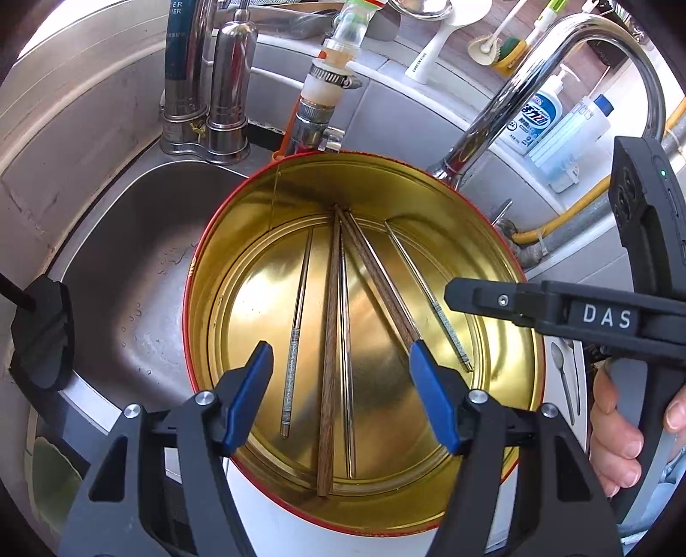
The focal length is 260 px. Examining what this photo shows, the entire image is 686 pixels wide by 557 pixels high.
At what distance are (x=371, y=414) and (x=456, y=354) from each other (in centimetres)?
11.0

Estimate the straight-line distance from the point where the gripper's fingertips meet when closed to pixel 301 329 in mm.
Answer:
76

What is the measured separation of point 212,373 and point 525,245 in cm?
49.9

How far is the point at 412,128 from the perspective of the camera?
31.8 centimetres

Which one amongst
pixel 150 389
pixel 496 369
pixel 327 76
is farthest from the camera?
pixel 150 389

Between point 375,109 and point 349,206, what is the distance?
175 mm

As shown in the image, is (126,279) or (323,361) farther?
(126,279)

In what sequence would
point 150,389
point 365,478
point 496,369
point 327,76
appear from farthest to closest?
point 150,389 > point 496,369 > point 365,478 > point 327,76

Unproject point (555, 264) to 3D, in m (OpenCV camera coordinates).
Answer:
(0.381, -0.030, 0.349)

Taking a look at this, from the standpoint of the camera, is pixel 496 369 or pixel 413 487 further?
pixel 496 369

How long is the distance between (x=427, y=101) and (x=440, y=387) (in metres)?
0.351

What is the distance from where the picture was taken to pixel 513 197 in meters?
0.347

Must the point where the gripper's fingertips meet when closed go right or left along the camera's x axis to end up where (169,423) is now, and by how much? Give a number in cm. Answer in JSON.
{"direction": "left", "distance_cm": 5.7}

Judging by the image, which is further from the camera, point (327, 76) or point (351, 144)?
point (351, 144)

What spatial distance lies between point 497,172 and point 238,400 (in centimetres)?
42.2

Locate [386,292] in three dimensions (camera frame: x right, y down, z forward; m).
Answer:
(0.042, 0.011, 0.240)

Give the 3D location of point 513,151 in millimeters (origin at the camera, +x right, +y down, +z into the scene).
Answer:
(282, -212, 321)

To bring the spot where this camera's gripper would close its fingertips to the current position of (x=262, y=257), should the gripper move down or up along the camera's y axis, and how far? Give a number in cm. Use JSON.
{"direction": "up", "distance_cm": 5.5}

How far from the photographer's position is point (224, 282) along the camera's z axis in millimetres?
194

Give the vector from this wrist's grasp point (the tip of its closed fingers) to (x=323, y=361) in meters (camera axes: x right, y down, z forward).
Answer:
(-0.012, 0.027, 0.063)

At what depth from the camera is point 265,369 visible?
105 millimetres

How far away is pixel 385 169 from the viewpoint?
215 mm

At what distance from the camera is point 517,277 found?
0.208m

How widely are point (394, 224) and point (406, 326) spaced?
0.117m

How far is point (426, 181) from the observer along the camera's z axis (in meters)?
0.222

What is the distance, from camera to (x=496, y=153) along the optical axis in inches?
11.82

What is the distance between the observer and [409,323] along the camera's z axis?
0.229 meters
